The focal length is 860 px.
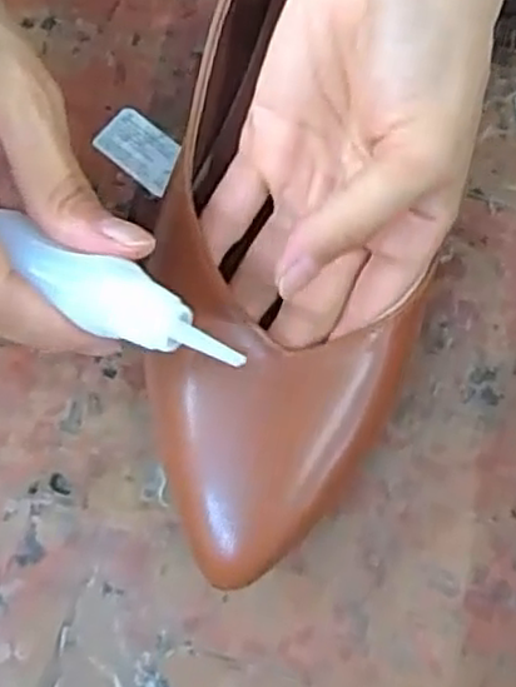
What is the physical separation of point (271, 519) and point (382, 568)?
0.042 meters

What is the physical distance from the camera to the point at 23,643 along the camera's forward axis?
285 millimetres

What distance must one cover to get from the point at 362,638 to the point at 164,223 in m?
0.144

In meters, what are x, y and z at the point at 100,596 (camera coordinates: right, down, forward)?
(-0.050, 0.079, 0.285)

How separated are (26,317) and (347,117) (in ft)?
0.366

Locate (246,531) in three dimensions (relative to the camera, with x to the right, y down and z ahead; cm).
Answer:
(-0.3, 5.5, 26.7)

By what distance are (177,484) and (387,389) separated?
0.071 m

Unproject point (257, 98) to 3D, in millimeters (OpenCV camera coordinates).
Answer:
(0, -77, 262)

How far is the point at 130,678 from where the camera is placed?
0.280 meters

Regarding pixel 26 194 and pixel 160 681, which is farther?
pixel 160 681

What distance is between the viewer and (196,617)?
28.2cm

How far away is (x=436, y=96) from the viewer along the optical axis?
0.704 ft

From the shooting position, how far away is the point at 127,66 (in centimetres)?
31.9

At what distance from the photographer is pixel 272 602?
0.919ft

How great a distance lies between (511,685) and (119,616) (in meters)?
0.123

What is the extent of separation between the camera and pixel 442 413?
0.290m

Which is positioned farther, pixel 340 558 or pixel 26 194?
pixel 340 558

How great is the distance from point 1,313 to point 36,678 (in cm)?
13.1

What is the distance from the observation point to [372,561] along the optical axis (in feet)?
0.921

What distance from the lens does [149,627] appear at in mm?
283
